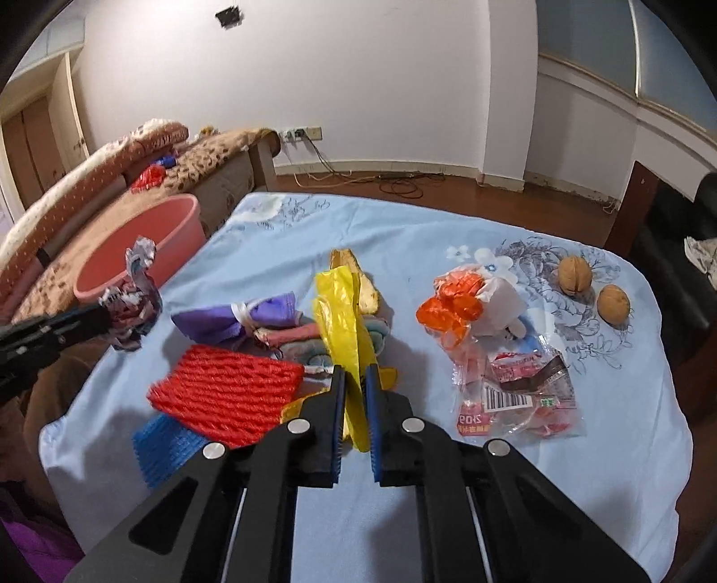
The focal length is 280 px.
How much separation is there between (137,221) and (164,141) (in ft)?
1.723

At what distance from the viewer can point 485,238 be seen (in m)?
0.245

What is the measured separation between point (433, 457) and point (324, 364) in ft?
0.363

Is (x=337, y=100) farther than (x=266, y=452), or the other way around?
(x=337, y=100)

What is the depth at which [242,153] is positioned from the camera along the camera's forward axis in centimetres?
74.8

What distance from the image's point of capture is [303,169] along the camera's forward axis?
65.00 inches

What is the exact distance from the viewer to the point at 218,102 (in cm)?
131.7

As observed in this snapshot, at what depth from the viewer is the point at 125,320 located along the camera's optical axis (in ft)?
0.432

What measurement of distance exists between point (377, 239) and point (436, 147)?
5.037 ft

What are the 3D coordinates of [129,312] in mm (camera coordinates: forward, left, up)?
(133, 147, -5)

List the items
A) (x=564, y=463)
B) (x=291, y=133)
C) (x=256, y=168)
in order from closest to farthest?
(x=564, y=463), (x=256, y=168), (x=291, y=133)

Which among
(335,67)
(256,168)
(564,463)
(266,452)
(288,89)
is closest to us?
(266,452)

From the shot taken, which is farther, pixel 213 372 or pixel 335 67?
pixel 335 67

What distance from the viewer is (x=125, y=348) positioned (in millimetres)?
132

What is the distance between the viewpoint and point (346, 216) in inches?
11.36

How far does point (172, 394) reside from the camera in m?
0.134

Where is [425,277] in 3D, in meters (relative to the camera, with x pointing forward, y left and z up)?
(0.226, -0.057, 0.023)

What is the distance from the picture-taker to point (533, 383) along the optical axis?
0.442 feet

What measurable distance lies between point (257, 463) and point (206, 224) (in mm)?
750

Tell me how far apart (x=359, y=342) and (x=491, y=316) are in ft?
0.300

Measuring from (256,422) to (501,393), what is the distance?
0.129 metres

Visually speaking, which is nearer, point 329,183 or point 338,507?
point 338,507

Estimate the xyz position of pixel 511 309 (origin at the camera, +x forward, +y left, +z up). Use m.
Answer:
(0.162, -0.103, -0.003)
